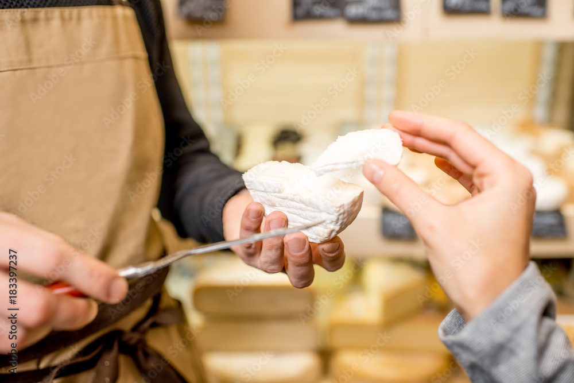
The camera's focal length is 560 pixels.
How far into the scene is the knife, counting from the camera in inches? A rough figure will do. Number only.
16
